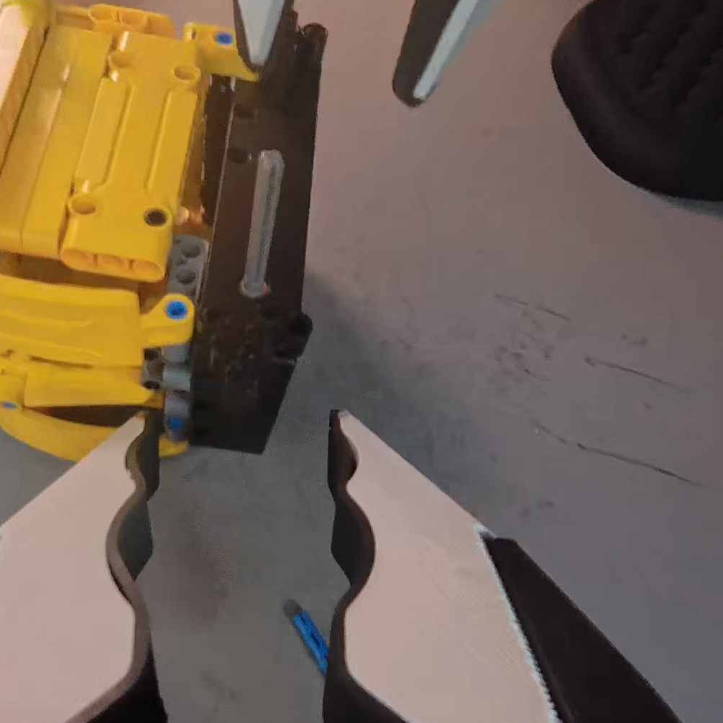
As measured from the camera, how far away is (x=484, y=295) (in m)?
0.248

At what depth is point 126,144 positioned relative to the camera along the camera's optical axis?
0.141 meters

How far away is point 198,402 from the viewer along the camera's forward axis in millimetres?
144

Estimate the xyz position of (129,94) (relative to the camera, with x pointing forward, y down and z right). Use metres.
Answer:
(0.151, -0.065, -0.060)

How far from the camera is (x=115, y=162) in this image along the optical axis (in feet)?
0.451

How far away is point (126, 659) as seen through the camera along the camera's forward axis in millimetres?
63

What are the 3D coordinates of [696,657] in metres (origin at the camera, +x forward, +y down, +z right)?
(0.180, 0.090, 0.097)

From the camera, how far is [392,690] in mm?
66

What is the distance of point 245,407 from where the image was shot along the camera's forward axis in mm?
144

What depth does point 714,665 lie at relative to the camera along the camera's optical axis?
0.180 m

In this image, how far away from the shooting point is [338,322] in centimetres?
23.0
